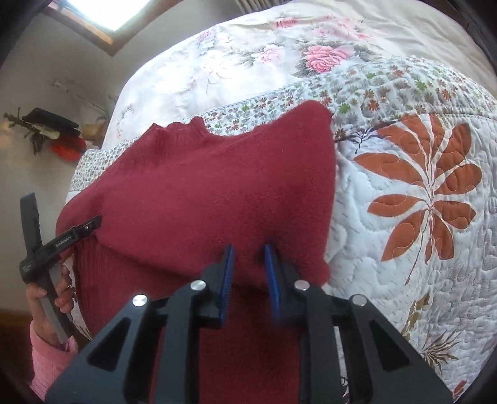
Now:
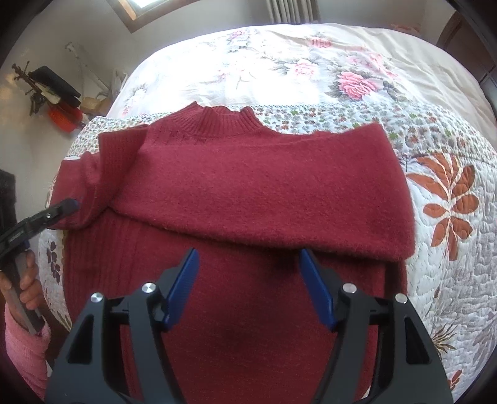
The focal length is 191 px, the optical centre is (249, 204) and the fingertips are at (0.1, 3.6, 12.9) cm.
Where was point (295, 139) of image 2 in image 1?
[235, 140]
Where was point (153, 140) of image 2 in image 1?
[123, 170]
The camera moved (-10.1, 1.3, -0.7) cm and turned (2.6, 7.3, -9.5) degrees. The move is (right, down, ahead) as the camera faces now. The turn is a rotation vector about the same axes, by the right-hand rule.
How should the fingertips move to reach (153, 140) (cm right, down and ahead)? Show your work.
Same point in image 1: (123, 170)
Lens distortion: too large to triangulate
Depth by eye ≈ 27.6 cm
Right of the camera ≈ -16.0 cm
Down from the camera ≈ -10.5 cm
From the fingertips = (right, down, depth) − fingertips = (-16.0, -10.5, 27.6) − (0.1, 3.6, 12.9) = (-16.1, -14.1, 14.7) cm
If I closed now, would that point be between the fingertips? no
